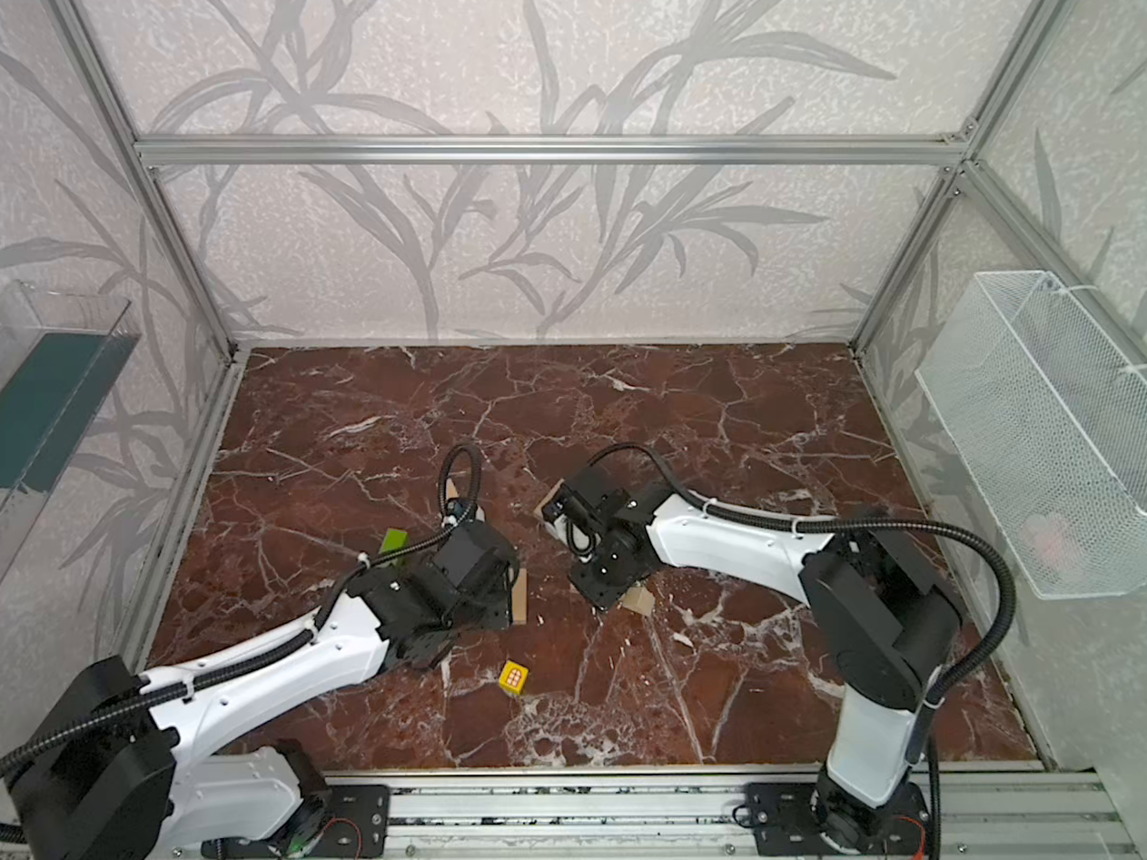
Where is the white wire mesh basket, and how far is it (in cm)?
(1088, 475), 64.6 cm
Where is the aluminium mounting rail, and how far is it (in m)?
(420, 824), 0.764 m
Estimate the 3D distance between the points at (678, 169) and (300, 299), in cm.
68.4
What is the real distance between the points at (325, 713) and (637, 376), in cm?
72.9
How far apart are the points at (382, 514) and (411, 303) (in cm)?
40.5
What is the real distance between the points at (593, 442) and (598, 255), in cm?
32.1
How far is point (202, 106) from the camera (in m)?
0.935
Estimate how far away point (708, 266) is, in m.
1.164
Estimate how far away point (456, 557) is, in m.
0.635
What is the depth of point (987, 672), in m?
0.867
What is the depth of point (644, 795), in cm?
78.4
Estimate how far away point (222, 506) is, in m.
1.025
